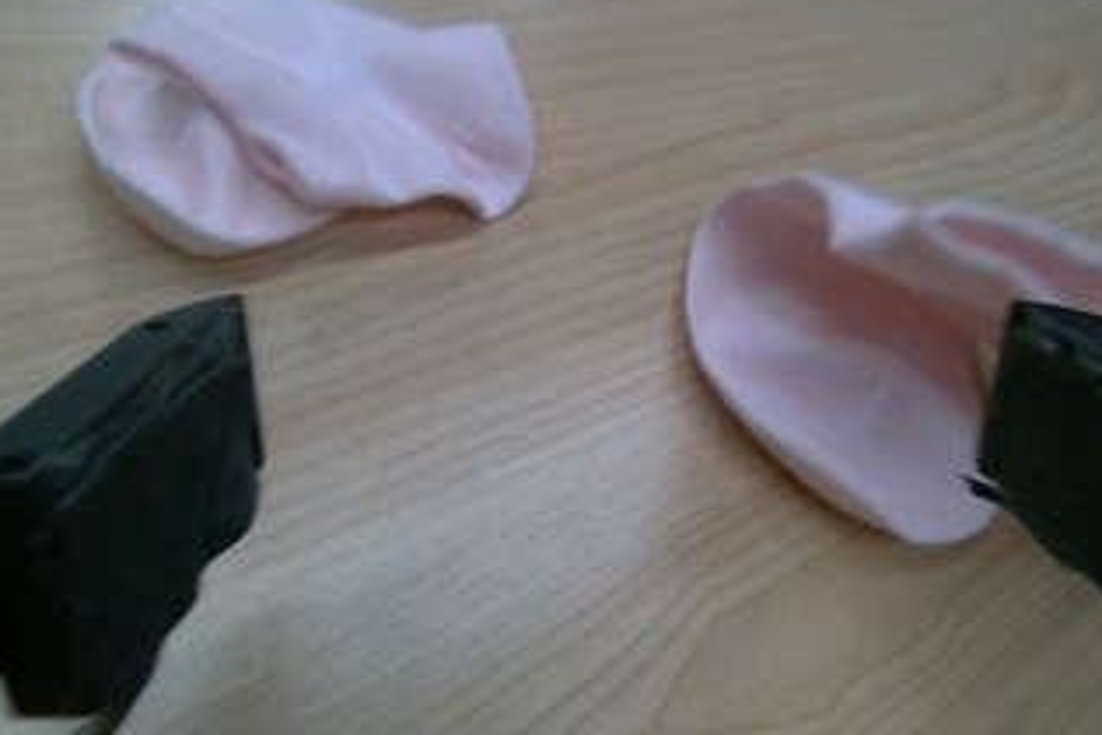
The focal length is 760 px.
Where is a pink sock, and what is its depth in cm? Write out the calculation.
Location: (281, 110)
Endpoints: (80, 129), (517, 70)
Span in pixels = sqrt((517 - 80)^2 + (129 - 70)^2) = 441 px
Actual span: about 10.0 cm
Depth = focal length * actual span / span in pixels = 760 * 10.0 / 441 = 17.2 cm
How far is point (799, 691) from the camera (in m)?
0.14
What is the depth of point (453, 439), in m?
0.15
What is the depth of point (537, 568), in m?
0.14
